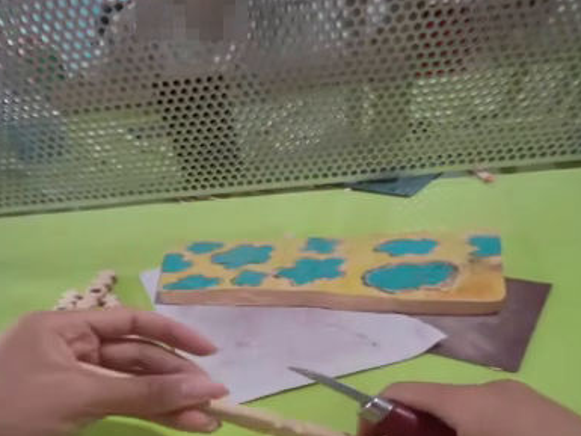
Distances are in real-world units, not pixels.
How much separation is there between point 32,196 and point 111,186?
0.103 m

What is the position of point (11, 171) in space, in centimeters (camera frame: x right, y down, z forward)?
(-35.6, -7.6, 65.5)

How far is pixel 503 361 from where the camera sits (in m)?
0.301

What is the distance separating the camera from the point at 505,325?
0.342 meters

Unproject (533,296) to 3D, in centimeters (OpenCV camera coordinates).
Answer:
(18.8, 8.0, 38.0)

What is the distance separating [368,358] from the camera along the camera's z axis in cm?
30.4

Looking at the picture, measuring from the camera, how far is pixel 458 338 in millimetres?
326

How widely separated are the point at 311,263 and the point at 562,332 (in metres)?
0.200

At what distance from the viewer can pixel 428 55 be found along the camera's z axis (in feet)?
2.323

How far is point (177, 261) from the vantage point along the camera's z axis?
0.442 m

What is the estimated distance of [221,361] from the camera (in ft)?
1.007

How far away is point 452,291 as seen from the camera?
36.7 cm

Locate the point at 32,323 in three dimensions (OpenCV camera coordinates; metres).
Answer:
(-0.105, 0.054, 0.183)

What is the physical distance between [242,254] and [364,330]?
0.156 m

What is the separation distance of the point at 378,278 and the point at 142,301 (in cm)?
20.3

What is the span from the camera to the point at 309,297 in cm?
37.6
